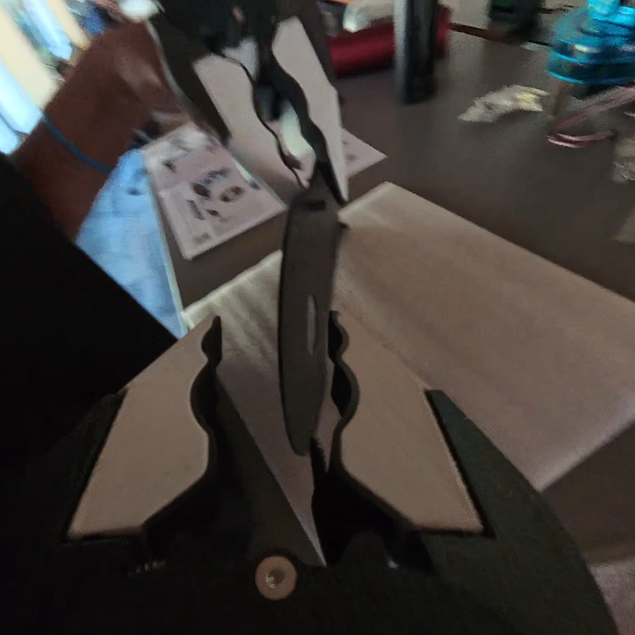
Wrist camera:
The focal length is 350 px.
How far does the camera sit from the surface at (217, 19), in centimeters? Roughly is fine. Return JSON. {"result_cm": 20}
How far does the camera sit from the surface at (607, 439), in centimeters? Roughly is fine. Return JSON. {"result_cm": 23}
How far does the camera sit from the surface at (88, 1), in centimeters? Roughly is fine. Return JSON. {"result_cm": 398}
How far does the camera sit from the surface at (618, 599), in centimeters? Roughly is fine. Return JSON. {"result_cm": 18}
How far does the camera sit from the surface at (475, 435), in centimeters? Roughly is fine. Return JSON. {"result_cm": 8}
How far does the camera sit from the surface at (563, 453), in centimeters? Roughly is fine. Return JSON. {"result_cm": 23}
